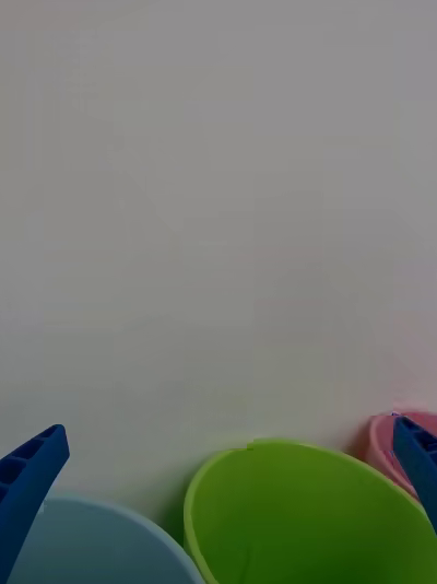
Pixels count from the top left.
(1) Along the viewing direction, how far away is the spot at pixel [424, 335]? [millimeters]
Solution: 387 mm
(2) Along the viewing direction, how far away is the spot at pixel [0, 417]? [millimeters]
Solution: 219 mm
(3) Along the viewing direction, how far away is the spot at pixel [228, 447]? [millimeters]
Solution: 307 mm
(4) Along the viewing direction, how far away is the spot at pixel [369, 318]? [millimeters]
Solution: 340 mm
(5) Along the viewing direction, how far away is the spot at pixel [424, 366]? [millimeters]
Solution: 406 mm
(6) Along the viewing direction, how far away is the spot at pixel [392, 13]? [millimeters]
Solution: 263 mm
